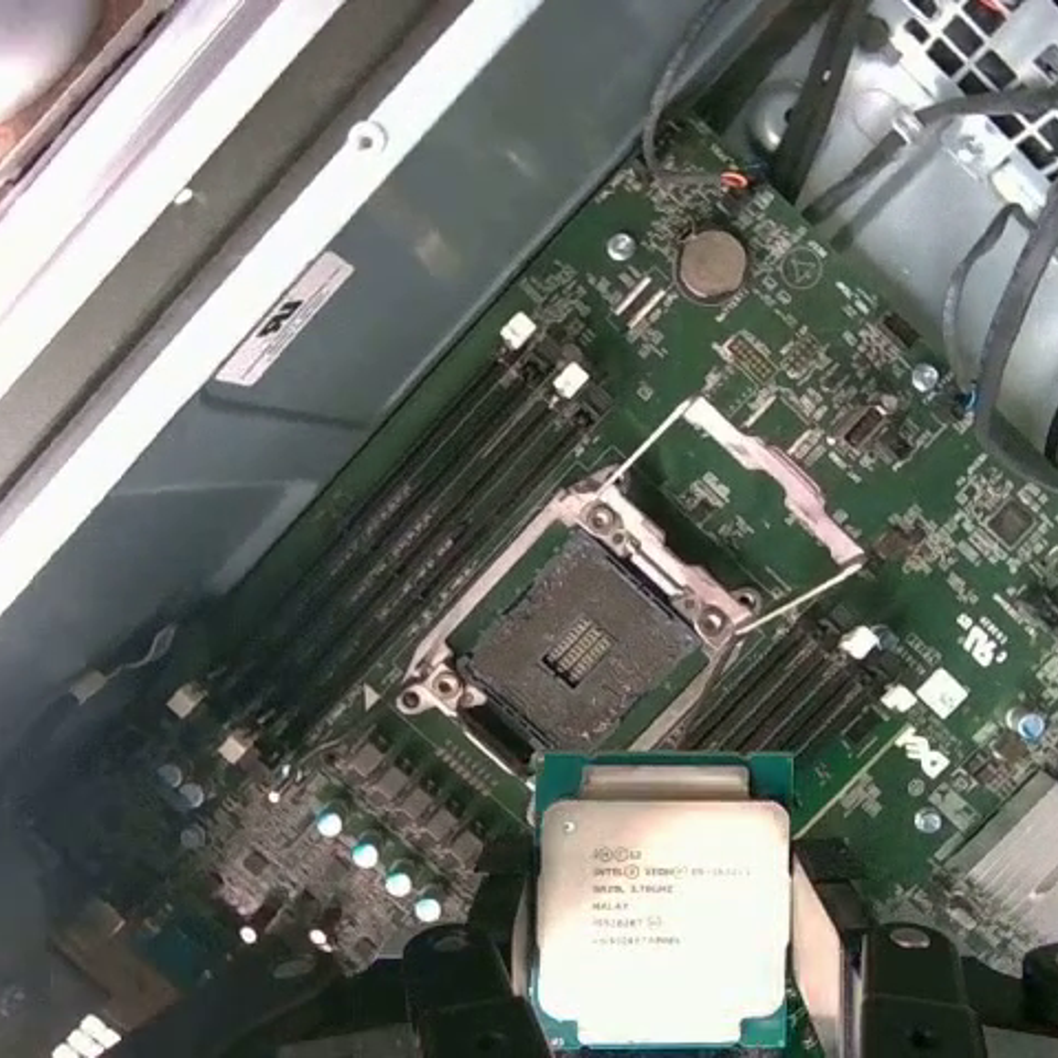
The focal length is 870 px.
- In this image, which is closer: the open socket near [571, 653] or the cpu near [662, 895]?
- It's the cpu.
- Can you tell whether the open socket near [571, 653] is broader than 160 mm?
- no
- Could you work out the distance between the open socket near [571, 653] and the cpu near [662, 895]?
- That's roughly 0.134 m.
